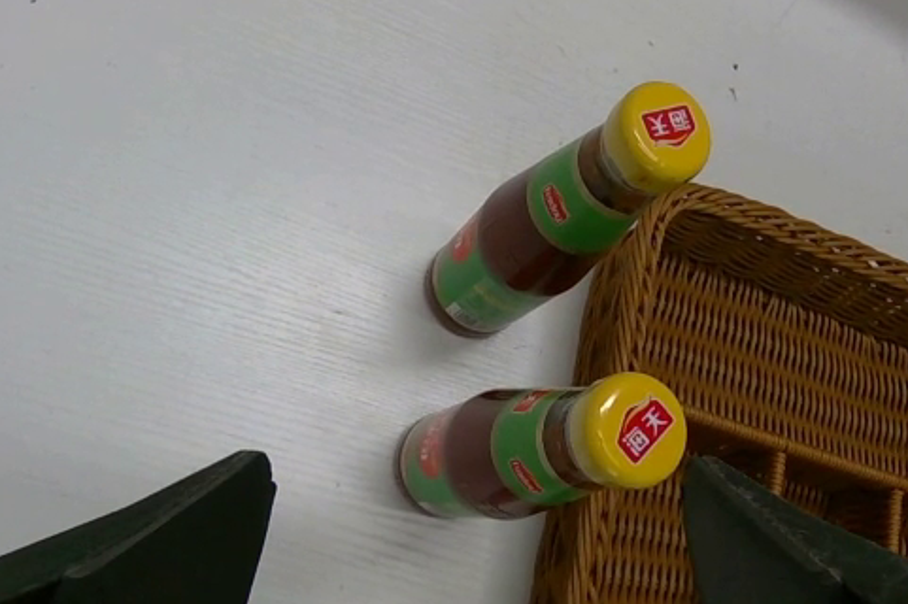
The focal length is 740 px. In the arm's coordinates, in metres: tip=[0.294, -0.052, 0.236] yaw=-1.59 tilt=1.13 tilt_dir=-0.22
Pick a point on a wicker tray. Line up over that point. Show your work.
Wicker tray: at (867, 389)
Where the gripper would land: (305, 512)
Offset right in the image: about 0.350 m
Offset up in the image: about 0.084 m
Image right, in the arm's axes = (cos(yaw), sin(yaw)) = (cos(-1.59), sin(-1.59)) = (-0.019, -1.000)
Image up, in the arm's axes = (-sin(yaw), cos(yaw)) = (1.000, -0.019)
Move = offset right * image right + offset up * image up = 0.350 * (-0.019, -1.000) + 0.084 * (1.000, -0.019) = (0.077, -0.352) m
New position = tip + move = (0.294, -0.052) + (0.077, -0.352) = (0.371, -0.404) m
Distance to move = sqrt(0.077^2 + (-0.352)^2) = 0.360 m
Lined up to begin with (within 0.02 m)? 0.360 >= 0.02, so no
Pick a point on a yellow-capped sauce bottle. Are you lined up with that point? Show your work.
Yellow-capped sauce bottle: at (554, 219)
Where the gripper would land: (305, 512)
Offset right in the image: about 0.062 m
Offset up in the image: about 0.101 m
Image right, in the arm's axes = (cos(yaw), sin(yaw)) = (cos(-1.59), sin(-1.59)) = (-0.019, -1.000)
Image up, in the arm's axes = (-sin(yaw), cos(yaw)) = (1.000, -0.019)
Move = offset right * image right + offset up * image up = 0.062 * (-0.019, -1.000) + 0.101 * (1.000, -0.019) = (0.100, -0.064) m
New position = tip + move = (0.294, -0.052) + (0.100, -0.064) = (0.394, -0.116) m
Distance to move = sqrt(0.100^2 + (-0.064)^2) = 0.119 m
Lined up (within 0.02 m)? 0.119 >= 0.02, so no
